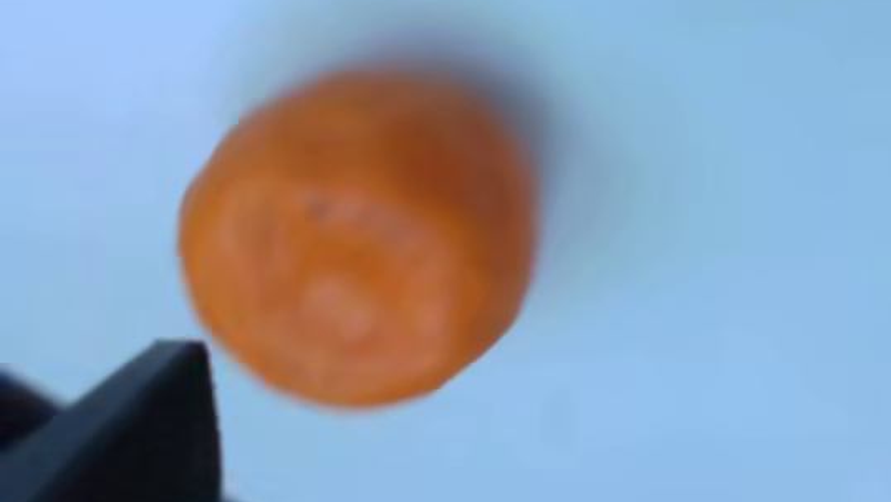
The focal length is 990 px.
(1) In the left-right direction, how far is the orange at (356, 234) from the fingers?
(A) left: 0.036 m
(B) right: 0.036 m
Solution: A
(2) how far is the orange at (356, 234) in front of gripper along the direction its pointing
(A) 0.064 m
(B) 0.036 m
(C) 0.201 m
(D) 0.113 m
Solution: A
